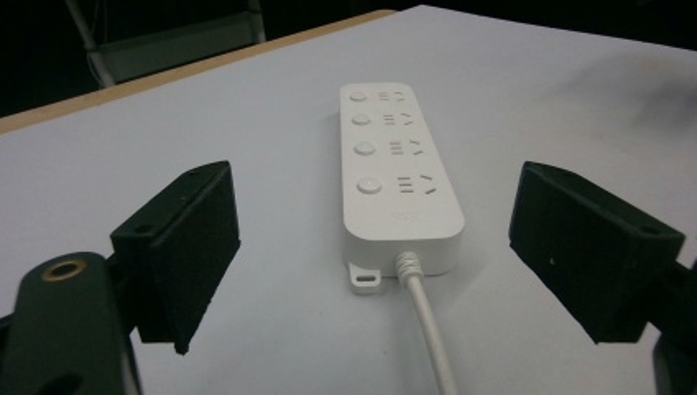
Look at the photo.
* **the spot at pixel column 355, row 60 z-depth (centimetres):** 50.0
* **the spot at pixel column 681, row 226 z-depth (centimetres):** 23.3
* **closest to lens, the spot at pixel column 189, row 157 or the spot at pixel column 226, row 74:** spot at pixel column 189, row 157
